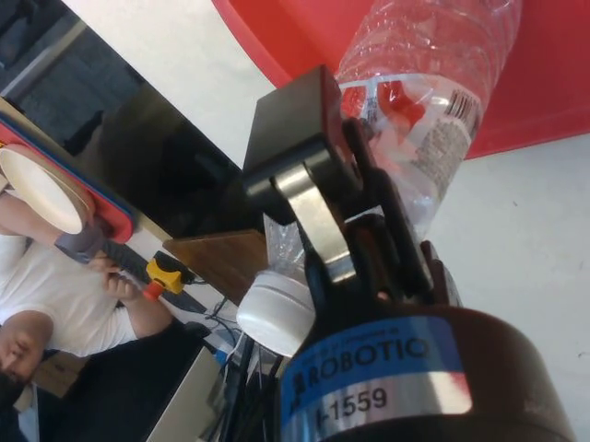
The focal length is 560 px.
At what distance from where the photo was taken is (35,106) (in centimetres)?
288.9

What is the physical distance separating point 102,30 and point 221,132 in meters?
0.148

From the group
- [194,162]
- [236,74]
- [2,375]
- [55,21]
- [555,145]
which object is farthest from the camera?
[194,162]

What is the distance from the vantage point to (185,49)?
0.507m

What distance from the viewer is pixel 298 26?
40.9 cm

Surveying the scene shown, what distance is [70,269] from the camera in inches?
61.90

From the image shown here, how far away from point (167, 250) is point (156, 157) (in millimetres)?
470

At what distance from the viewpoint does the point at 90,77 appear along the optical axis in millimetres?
2366

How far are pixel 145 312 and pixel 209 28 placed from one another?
133.8 cm

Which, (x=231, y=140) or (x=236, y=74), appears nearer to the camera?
(x=236, y=74)

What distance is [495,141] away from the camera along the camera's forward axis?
1.275 feet

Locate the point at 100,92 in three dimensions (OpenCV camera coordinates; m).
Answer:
(-0.847, -0.600, 2.433)

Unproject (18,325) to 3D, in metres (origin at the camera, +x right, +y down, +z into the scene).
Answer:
(-0.710, 0.240, 1.446)

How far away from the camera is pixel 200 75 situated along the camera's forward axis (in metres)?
0.529

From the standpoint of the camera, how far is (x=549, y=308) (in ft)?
1.835

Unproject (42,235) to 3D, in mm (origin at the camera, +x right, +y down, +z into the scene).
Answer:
(-661, 10, 1474)

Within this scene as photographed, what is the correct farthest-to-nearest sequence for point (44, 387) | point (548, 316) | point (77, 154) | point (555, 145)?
point (44, 387) → point (77, 154) → point (548, 316) → point (555, 145)

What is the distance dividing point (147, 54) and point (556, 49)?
37.3cm

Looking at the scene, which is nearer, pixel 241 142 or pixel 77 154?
pixel 241 142

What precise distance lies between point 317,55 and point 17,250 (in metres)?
1.358

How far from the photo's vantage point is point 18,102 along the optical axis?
127.1 cm

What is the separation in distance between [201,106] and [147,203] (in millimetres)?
1029

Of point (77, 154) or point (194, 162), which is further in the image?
point (194, 162)
